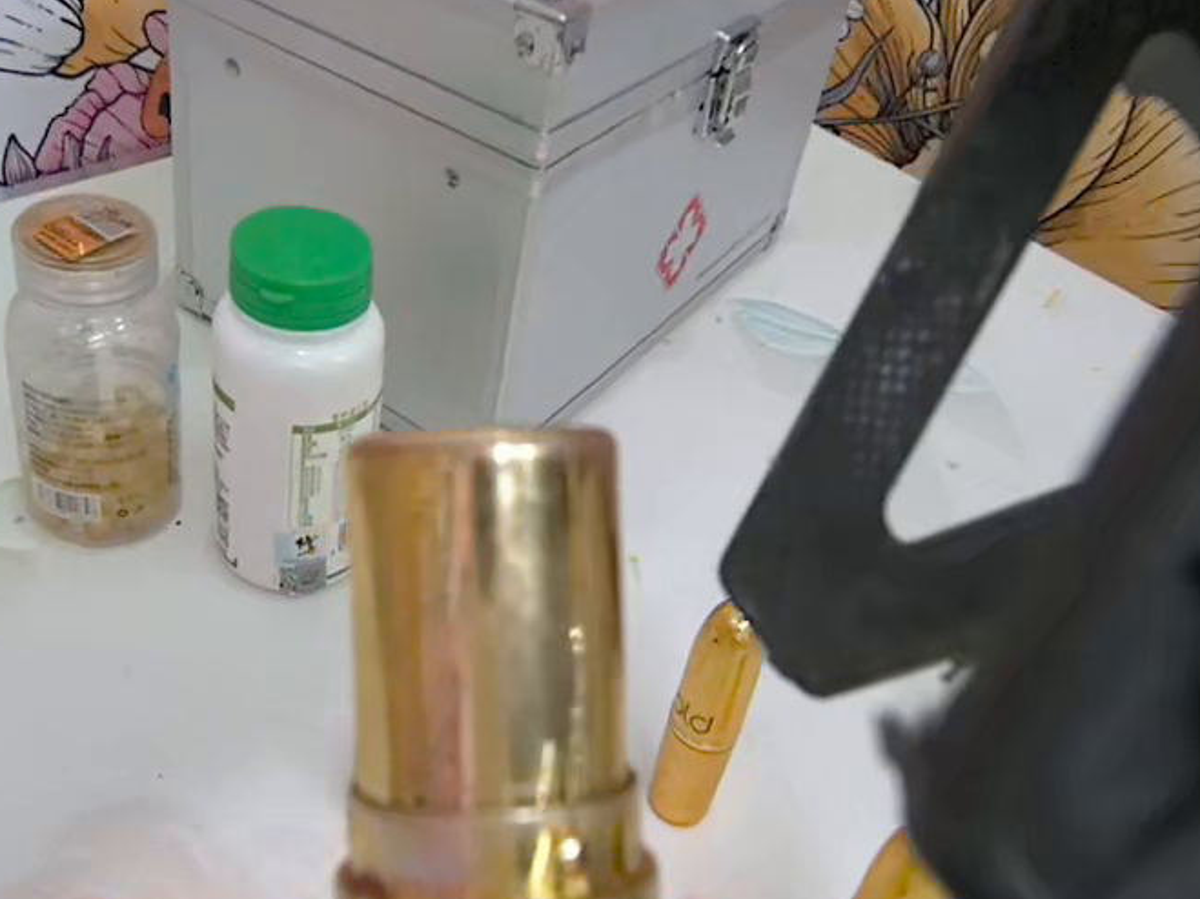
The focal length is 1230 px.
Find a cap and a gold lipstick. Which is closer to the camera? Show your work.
Cap: at (295, 250), depth ≈ 34.2 cm
Gold lipstick: at (503, 878), depth ≈ 6.6 cm
Comparison: 6.6 < 34.2
Closer: gold lipstick
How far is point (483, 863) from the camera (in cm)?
6.6
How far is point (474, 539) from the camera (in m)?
0.066
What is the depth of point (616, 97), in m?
0.388
